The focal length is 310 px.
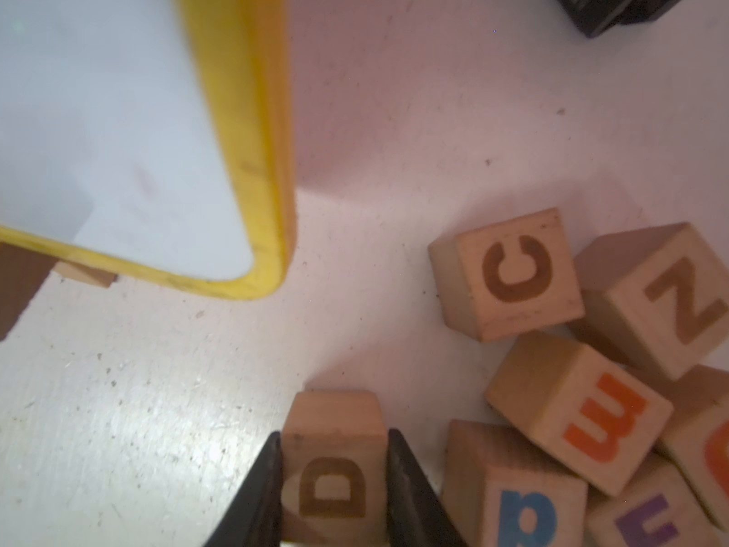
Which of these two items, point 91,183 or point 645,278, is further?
point 645,278

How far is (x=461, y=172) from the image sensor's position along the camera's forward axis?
0.119 metres

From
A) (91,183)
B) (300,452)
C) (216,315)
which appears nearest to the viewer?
(91,183)

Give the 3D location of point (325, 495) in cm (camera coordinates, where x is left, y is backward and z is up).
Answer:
(1.1, -8.0, -5.5)

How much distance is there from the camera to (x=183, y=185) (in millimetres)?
40

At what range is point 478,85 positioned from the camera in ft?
0.392

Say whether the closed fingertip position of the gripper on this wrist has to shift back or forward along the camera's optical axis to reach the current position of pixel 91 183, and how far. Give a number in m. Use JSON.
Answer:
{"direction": "back", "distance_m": 0.052}

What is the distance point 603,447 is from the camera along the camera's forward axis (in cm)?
9.1

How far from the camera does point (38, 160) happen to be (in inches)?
1.64

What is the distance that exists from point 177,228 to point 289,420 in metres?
0.064

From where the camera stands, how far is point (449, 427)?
116 millimetres

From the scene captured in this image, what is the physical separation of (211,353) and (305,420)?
2.00 inches

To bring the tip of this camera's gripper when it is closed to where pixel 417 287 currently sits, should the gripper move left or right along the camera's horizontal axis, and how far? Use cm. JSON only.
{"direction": "right", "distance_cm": 2.7}

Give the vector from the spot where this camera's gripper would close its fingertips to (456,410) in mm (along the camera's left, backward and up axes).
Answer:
(-41, -23, 3)

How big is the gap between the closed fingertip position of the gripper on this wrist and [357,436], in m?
0.018

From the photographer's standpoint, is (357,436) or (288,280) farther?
(288,280)

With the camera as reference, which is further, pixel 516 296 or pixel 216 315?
pixel 216 315

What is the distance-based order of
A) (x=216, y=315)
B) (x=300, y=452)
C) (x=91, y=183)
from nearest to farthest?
1. (x=91, y=183)
2. (x=300, y=452)
3. (x=216, y=315)

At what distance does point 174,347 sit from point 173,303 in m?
0.016

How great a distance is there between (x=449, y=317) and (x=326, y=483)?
2.46 inches

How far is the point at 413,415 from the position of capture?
0.117 metres

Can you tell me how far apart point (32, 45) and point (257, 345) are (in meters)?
0.098

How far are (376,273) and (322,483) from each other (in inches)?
2.57

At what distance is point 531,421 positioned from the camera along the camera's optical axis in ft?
0.304

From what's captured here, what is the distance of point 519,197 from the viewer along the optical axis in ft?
0.392

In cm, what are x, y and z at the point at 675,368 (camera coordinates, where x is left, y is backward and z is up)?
(-8.6, -9.3, -2.5)

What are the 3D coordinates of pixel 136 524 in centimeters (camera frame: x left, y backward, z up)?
(8.9, -11.3, -9.2)
